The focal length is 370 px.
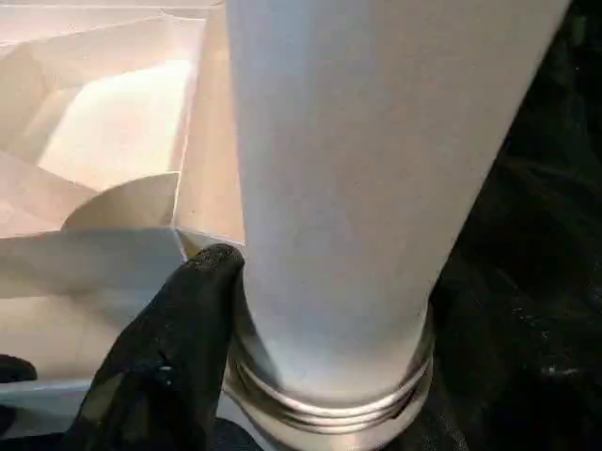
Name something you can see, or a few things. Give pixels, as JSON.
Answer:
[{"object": "threaded ring", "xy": [331, 412]}]

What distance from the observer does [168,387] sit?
61 millimetres

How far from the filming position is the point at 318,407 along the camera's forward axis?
0.080 m
